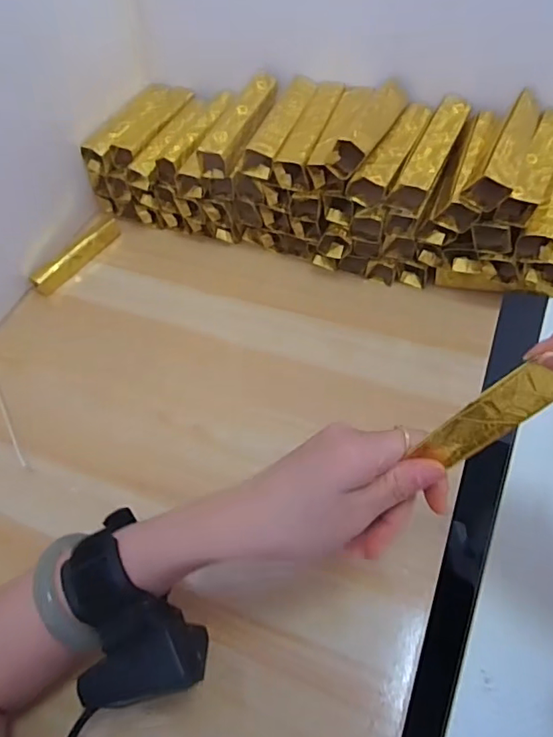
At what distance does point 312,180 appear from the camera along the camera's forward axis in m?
0.481

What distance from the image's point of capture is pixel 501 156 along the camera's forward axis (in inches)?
16.69

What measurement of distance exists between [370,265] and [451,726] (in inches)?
14.77

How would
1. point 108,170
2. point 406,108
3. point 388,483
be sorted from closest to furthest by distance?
point 388,483 < point 406,108 < point 108,170

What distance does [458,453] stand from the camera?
268 millimetres

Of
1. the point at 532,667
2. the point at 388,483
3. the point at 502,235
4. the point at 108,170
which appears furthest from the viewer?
the point at 108,170

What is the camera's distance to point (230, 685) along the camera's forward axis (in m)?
0.339

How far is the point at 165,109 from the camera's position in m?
0.596

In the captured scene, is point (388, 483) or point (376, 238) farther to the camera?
point (376, 238)

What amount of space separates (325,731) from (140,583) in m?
0.154

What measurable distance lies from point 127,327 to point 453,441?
362mm

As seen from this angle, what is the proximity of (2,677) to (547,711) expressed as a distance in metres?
0.318

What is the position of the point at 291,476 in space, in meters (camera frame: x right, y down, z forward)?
(0.008, 0.056, 0.278)

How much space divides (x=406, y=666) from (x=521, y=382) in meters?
0.208

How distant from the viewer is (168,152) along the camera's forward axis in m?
0.533

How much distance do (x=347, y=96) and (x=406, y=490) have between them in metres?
0.416

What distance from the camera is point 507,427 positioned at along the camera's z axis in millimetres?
258

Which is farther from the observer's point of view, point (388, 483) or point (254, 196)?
point (254, 196)

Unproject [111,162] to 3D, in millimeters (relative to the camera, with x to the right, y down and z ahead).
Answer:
(-175, -218, 569)

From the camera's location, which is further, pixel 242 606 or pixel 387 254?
pixel 387 254

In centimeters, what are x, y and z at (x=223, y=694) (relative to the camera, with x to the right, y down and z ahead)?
(-3.3, 20.5, 33.7)

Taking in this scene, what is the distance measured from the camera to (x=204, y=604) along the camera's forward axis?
0.355m

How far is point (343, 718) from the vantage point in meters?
0.329
